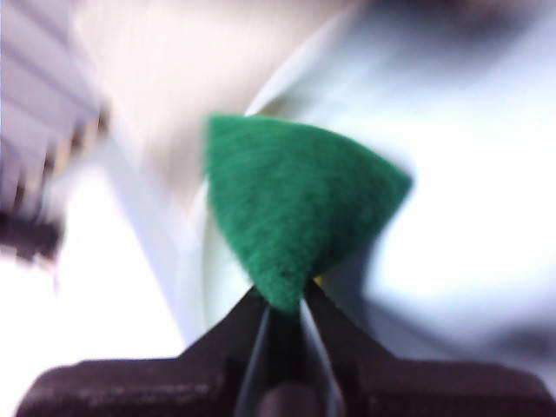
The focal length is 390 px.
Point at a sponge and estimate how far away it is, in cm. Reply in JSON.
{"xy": [300, 195], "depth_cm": 13.0}
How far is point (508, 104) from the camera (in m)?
0.189
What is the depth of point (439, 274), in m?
0.180
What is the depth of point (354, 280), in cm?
19.2
